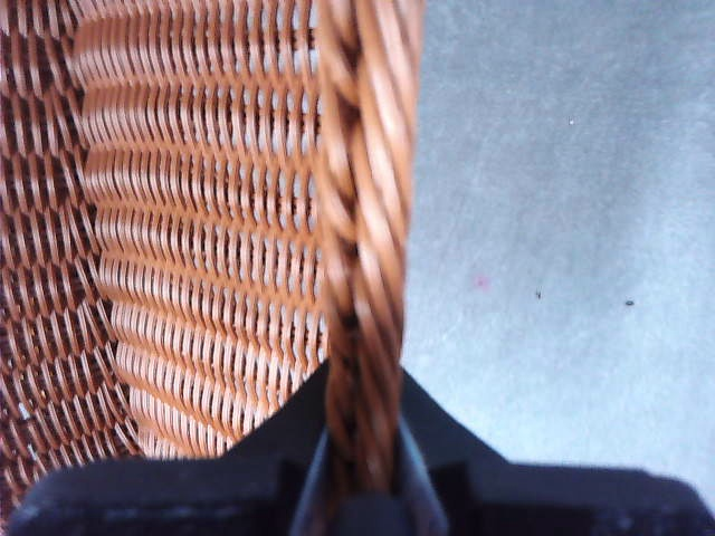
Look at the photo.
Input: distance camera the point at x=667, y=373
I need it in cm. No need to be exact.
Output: Looking through the camera, the point at x=667, y=373 is about 31 centimeters away.
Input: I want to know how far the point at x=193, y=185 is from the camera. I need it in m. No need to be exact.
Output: Measured from the camera, the point at x=193, y=185 is 0.20 meters away.
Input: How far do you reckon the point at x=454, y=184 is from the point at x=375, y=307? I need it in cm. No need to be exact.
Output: The real-world distance between the point at x=454, y=184 and the point at x=375, y=307 is approximately 27 centimeters.
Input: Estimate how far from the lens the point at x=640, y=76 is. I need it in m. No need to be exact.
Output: The point at x=640, y=76 has a depth from the camera of 0.31 meters.
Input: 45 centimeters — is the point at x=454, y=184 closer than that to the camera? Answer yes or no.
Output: yes
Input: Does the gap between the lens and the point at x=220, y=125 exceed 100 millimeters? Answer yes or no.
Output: yes
